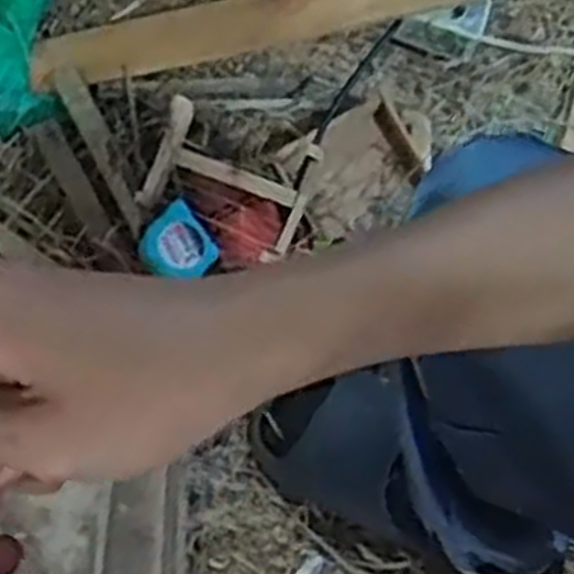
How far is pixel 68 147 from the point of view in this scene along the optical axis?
2.915ft

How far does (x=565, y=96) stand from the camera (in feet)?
3.158

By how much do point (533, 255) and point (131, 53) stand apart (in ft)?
2.046

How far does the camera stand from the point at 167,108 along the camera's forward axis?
0.857 m

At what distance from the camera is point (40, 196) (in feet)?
2.899

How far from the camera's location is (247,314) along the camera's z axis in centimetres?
29.3

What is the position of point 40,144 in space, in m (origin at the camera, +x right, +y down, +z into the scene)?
(-0.213, -0.123, 0.890)

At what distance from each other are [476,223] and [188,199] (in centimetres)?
55.8

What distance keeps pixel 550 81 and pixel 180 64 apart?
0.349 metres

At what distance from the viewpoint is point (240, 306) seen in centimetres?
29.4

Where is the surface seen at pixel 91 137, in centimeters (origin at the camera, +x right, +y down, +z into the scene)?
(-16.8, -12.9, 88.6)

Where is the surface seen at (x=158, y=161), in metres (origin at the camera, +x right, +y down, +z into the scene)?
(-0.107, -0.104, 0.853)

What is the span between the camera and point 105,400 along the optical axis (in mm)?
270

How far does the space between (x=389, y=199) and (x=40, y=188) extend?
0.989 feet

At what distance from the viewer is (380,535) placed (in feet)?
2.686

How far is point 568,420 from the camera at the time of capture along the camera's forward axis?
41.4cm

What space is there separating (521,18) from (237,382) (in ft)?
2.683

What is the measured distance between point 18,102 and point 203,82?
16.4 centimetres
